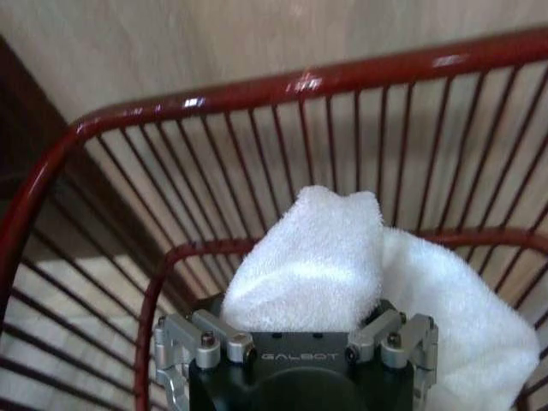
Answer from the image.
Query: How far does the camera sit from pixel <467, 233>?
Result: approx. 26.9 centimeters
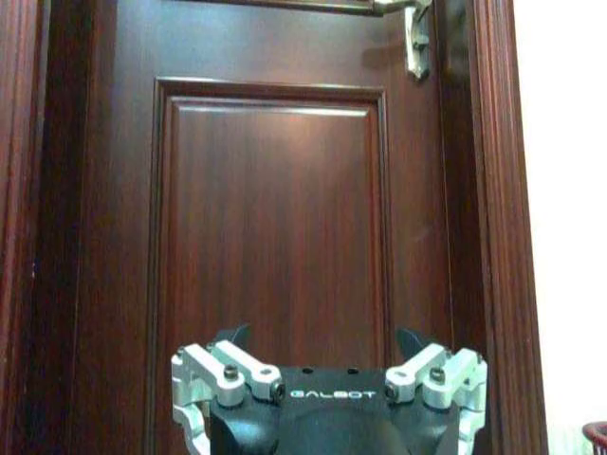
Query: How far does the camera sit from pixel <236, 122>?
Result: approx. 59.1 centimeters
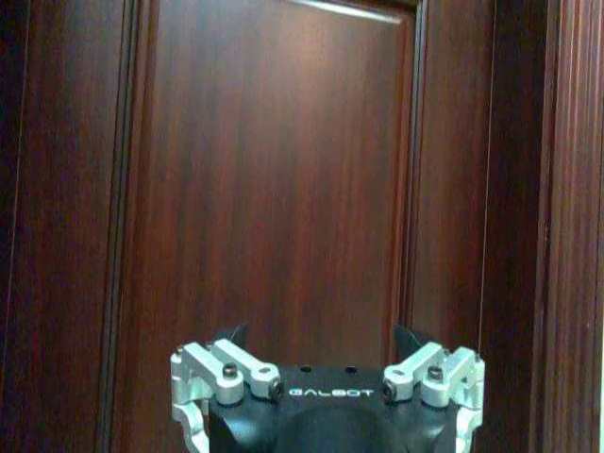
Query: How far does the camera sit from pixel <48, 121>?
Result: approx. 40.6 centimeters
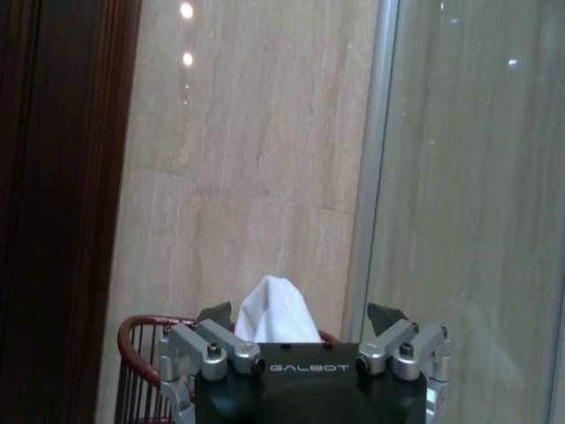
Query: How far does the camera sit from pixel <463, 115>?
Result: approx. 60.9 centimeters
